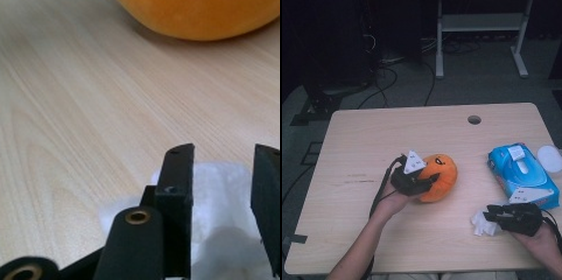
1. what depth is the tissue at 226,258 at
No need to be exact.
122 mm.
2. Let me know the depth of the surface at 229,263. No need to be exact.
121 mm.
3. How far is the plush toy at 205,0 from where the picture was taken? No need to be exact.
168 mm.
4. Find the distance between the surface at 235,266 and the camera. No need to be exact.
119 mm.
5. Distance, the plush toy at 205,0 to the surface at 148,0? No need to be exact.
35 mm.
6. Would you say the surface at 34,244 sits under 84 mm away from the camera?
No.
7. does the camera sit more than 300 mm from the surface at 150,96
No.
